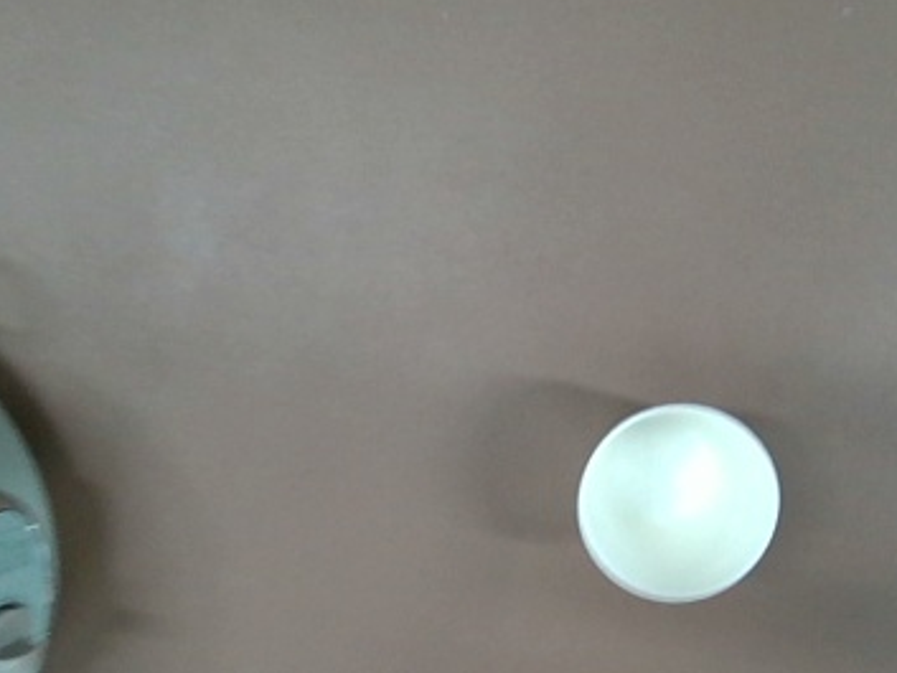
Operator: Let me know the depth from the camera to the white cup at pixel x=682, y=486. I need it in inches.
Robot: 16 in
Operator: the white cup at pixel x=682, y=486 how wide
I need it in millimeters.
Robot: 80 mm
